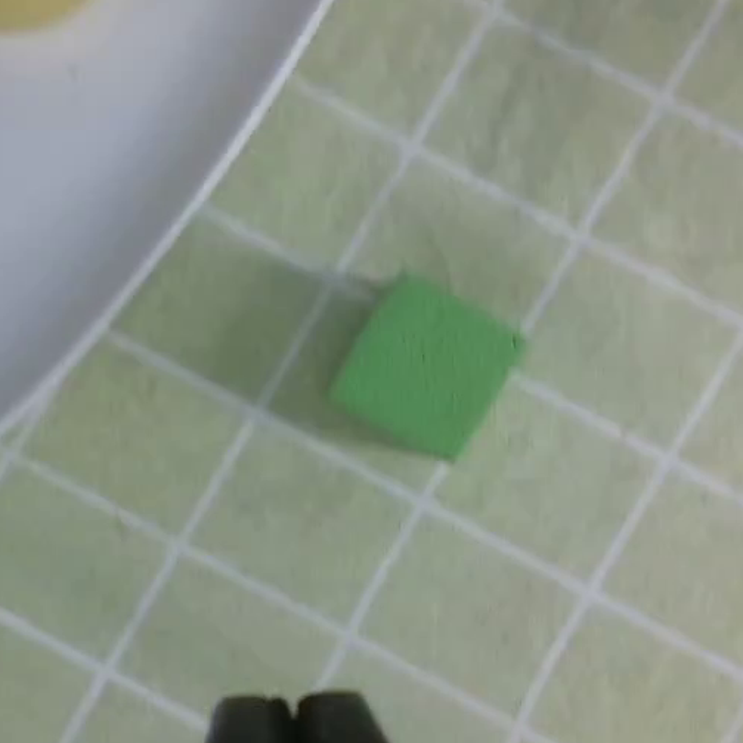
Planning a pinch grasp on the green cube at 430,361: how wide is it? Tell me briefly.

I'd say 3.4cm.

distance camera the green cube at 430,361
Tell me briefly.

I'd say 30.5cm.

